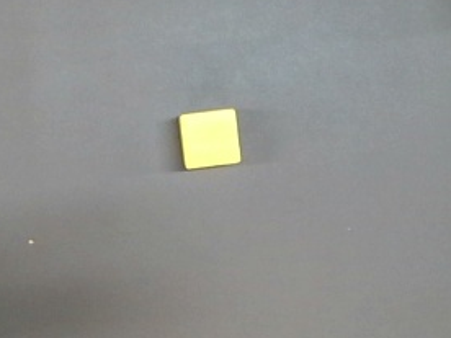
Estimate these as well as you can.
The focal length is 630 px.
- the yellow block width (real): 50 millimeters
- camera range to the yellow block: 573 millimeters
